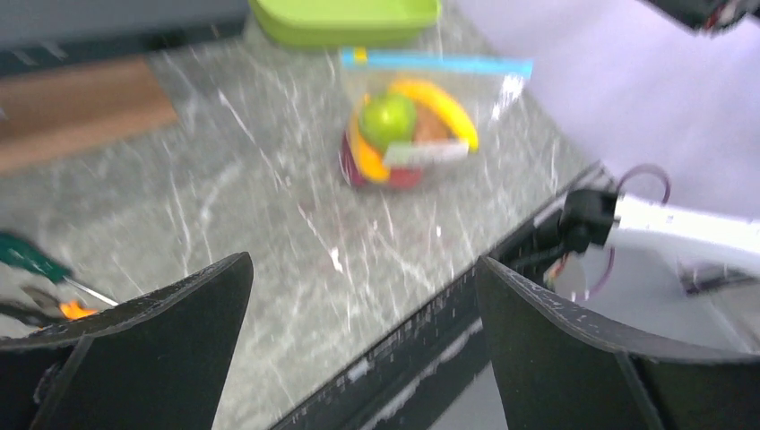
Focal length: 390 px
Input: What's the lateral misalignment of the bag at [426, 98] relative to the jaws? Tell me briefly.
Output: Roughly 66 mm right.
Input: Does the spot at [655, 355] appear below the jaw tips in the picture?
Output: Yes.
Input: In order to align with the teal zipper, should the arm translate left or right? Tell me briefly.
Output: Left, I think.
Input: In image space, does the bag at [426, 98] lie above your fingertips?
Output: Yes.
